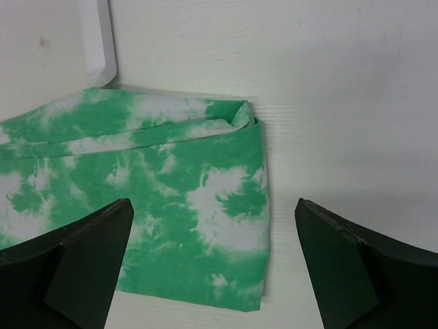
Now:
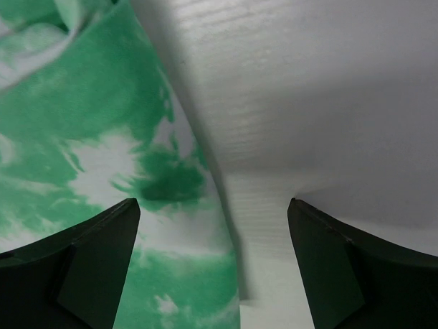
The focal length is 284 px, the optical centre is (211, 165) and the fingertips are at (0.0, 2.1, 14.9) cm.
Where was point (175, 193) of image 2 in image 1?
[250, 206]
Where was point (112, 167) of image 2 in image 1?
[223, 186]
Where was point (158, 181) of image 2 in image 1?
[246, 197]
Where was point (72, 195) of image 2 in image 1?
[184, 201]
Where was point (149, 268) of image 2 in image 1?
[212, 256]
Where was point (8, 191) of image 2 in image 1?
[145, 190]
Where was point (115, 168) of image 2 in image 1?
[225, 186]
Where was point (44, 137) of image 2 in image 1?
[200, 162]
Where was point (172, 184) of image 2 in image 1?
[251, 200]
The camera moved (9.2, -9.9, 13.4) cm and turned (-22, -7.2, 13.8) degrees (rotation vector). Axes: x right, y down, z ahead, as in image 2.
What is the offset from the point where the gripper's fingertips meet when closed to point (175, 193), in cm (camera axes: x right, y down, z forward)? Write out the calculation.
In image 1: (250, 206)
Lens distortion: small
Without the rotation = (250, 206) rotated by (22, 7.2, -13.8) degrees = (284, 80)
Disparity in y = 80 − 193 = -113 px
Pixels from centre = 80 − 165 = -85 px
Depth = (focal length × move down − pixels from centre × move ahead) ÷ disparity = (284 × (-9.9) − (-85) × 13.4) ÷ (-113) = (-2811.6 − (-1139)) ÷ (-113) = -1672.6 ÷ (-113) = 14.8 cm
Right of the camera = (x − centre x) × depth ÷ focal length = (175 − 211) × 14.8 ÷ 284 = -1.9 cm
Down from the camera = (y − centre y) × depth ÷ focal length = (193 − 165) × 14.8 ÷ 284 = 1.5 cm
From the fingertips = (right, down, depth) − fingertips = (-1.9, 1.5, 14.8) − (0.0, 2.1, 14.9) = (-1.9, -0.6, -0.1) cm
If I closed now, would that point be between the fingertips? yes
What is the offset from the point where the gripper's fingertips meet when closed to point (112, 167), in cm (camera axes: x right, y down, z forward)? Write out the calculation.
In image 1: (223, 186)
Lens distortion: small
Without the rotation = (223, 186) rotated by (22, 7.2, -13.8) degrees = (252, 66)
Disparity in x = 252 − 112 = 140 px
Pixels from centre = 252 − 211 = 41 px
Depth = (focal length × move right − pixels from centre × move ahead) ÷ disparity = (284 × 9.2 − 41 × 13.4) ÷ 140 = (2612.8 − 549.4) ÷ 140 = 2063.4 ÷ 140 = 14.7 cm
Right of the camera = (x − centre x) × depth ÷ focal length = (112 − 211) × 14.7 ÷ 284 = -5.1 cm
Down from the camera = (y − centre y) × depth ÷ focal length = (167 − 165) × 14.7 ÷ 284 = 0.1 cm
From the fingertips = (right, down, depth) − fingertips = (-5.1, 0.1, 14.7) − (0.0, 2.1, 14.9) = (-5.1, -2.0, -0.2) cm
If I closed now, would that point be between the fingertips? no
